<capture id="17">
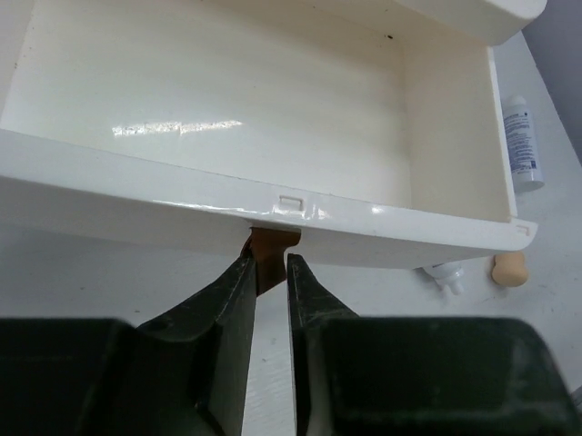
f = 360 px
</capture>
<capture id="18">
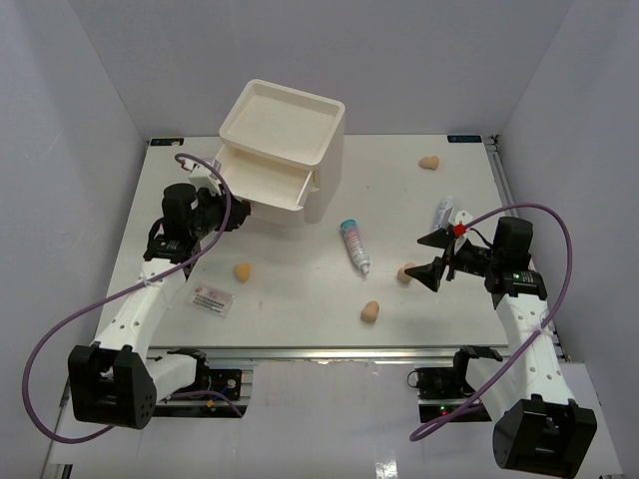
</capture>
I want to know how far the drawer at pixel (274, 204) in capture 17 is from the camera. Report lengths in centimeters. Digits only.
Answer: 13.0
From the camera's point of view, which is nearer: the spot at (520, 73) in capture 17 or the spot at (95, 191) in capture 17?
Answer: spot at (95, 191) in capture 17
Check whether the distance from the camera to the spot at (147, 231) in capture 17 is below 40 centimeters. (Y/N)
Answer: Y
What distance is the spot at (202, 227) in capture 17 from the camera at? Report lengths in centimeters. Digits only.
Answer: 14.1
